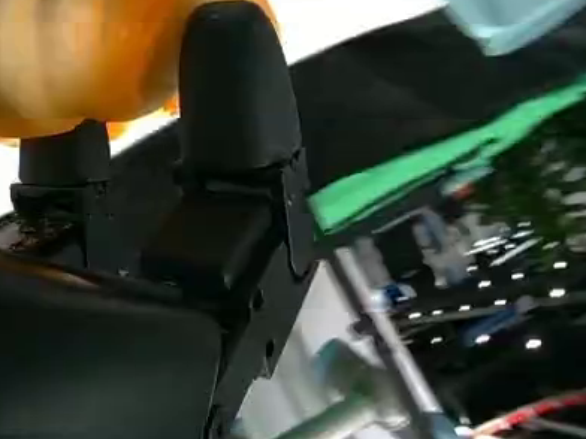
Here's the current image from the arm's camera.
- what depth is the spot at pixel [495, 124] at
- 95.0 centimeters, roughly.
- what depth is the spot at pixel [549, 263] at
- 448.4 centimeters, roughly.
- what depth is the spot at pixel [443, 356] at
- 485.0 centimeters, roughly.
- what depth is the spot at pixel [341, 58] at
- 89.3 centimeters, roughly.
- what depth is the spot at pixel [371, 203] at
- 106.8 centimeters, roughly.
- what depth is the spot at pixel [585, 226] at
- 405.0 centimeters, roughly.
